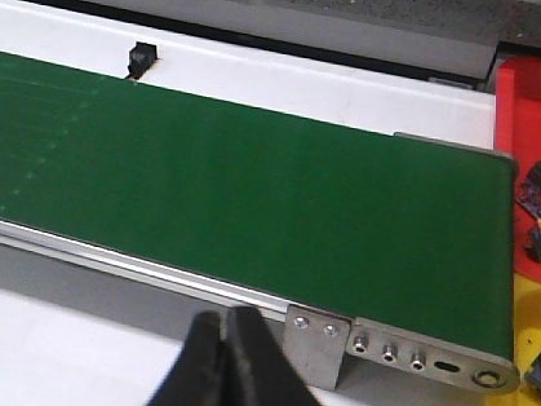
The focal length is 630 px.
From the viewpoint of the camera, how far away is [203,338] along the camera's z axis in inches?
3.90

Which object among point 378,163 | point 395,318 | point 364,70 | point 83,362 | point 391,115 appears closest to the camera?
point 395,318

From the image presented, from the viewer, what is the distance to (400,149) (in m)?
0.415

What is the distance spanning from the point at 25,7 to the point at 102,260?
0.410 metres

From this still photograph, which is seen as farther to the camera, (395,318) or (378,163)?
(378,163)

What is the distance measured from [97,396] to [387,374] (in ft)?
0.553

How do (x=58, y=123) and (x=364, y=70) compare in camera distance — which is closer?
(x=58, y=123)

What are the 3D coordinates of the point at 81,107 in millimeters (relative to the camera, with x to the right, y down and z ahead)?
(-129, -65, 426)

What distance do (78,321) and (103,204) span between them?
0.081 m

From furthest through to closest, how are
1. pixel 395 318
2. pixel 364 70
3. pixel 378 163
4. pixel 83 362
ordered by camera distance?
pixel 364 70 → pixel 378 163 → pixel 83 362 → pixel 395 318

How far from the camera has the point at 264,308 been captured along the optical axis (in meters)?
0.336

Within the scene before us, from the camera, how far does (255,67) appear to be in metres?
0.590

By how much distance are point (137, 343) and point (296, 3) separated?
33.2cm

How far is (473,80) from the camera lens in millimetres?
587

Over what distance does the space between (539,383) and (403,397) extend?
0.072 metres

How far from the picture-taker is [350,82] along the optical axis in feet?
1.911

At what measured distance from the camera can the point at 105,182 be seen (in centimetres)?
37.8

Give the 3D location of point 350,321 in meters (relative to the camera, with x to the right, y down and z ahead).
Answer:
(0.040, 0.059, 0.325)

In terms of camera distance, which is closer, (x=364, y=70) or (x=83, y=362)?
(x=83, y=362)

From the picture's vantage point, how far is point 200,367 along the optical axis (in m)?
0.090

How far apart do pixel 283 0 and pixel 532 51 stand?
21.5 centimetres

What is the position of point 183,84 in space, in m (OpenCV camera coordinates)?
(-0.078, -0.107, 0.567)

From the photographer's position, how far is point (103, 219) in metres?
0.359
